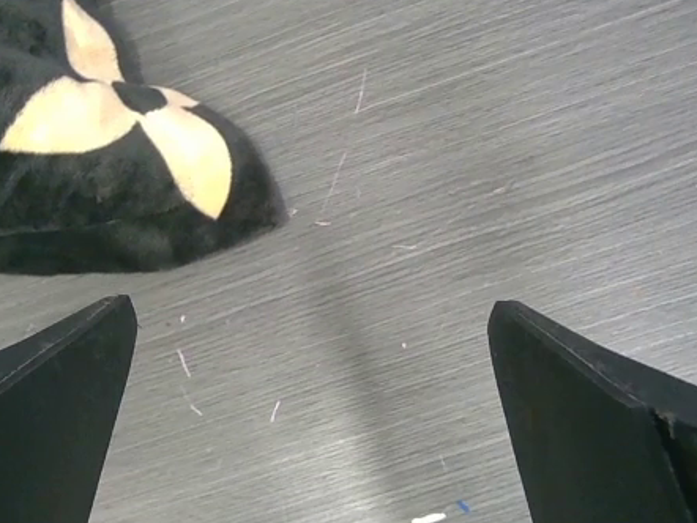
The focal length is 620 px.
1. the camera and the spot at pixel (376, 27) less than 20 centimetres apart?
no
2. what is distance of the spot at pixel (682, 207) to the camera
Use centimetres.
Roughly 33 centimetres from the viewpoint.
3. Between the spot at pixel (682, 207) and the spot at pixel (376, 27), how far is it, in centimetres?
Around 20 centimetres.
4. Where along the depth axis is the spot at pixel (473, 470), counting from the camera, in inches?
It's about 13 inches away.
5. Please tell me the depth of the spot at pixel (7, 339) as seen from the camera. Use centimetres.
Depth: 36 centimetres.
